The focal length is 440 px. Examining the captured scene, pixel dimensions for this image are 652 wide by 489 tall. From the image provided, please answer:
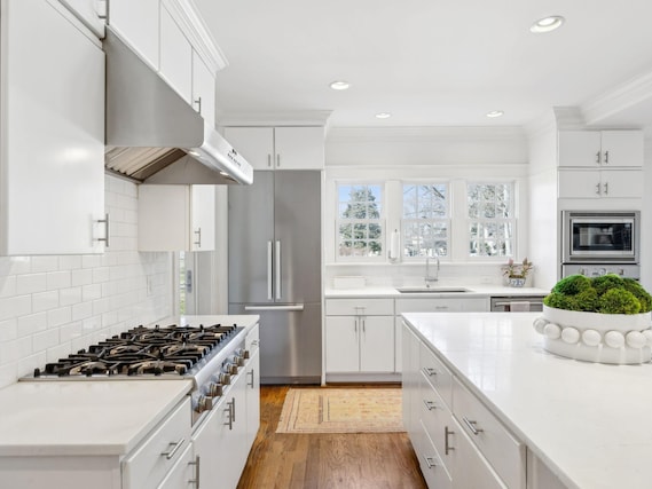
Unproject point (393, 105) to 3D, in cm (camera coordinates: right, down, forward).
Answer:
(61, -124, 397)

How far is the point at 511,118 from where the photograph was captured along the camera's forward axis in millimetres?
4389

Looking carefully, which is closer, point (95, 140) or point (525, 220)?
point (95, 140)

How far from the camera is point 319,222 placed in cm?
412

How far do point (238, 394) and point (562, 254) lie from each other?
3.37 metres

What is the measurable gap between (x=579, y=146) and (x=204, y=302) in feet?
12.5

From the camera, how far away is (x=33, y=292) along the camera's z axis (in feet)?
5.36

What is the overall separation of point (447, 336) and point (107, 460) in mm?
1559

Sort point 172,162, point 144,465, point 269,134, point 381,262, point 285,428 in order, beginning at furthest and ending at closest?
point 381,262 > point 269,134 > point 285,428 > point 172,162 > point 144,465

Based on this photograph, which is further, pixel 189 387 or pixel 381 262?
pixel 381 262

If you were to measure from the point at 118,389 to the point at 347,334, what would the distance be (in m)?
2.89

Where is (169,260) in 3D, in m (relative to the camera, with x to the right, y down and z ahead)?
(-1.07, 0.11, 3.05)

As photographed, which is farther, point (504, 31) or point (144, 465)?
point (504, 31)

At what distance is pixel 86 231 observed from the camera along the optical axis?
142 centimetres

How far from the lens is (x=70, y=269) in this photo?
1.88 metres

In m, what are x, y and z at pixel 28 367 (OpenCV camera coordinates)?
(-1.06, 0.44, 1.59)

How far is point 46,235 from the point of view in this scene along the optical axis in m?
1.22

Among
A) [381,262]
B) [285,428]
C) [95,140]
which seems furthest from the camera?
[381,262]

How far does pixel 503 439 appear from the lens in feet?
3.90

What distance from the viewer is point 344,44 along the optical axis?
2764 millimetres

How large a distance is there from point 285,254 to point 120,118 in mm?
2640

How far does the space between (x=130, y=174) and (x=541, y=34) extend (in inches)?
98.9

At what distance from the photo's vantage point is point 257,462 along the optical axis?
271 centimetres
